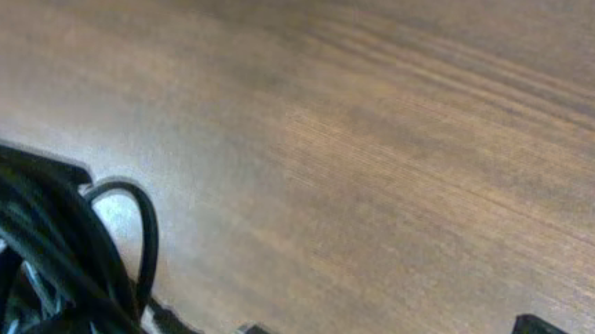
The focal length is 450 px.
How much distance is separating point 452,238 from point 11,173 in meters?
0.287

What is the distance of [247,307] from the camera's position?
0.369 metres

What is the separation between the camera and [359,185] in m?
0.359

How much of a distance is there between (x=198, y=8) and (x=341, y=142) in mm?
208

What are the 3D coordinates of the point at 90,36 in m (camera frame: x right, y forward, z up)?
(-0.224, 0.488, 0.141)

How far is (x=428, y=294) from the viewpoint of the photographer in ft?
1.069

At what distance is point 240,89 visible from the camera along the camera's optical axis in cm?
41.3

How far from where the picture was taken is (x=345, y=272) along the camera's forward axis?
348 millimetres

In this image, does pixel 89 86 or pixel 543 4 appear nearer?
pixel 543 4

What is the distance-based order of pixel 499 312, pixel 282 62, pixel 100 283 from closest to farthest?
pixel 100 283 → pixel 499 312 → pixel 282 62

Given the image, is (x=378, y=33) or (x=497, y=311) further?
(x=378, y=33)

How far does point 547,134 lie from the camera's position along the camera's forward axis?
32.1 cm

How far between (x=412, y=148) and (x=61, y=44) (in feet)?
1.314

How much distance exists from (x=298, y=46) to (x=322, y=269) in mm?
196

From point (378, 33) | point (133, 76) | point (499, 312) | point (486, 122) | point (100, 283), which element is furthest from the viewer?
point (133, 76)

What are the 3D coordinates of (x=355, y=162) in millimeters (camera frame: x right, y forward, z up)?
(47, 364, 4)

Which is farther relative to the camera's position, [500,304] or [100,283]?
[500,304]

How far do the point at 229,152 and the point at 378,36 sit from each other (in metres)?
0.164

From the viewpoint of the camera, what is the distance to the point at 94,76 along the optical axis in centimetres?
47.4

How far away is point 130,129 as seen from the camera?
444 millimetres

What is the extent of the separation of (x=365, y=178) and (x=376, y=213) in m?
0.029

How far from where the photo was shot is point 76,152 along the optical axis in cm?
46.0

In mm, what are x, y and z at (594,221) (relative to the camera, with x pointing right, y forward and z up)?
(203, 301, -37)
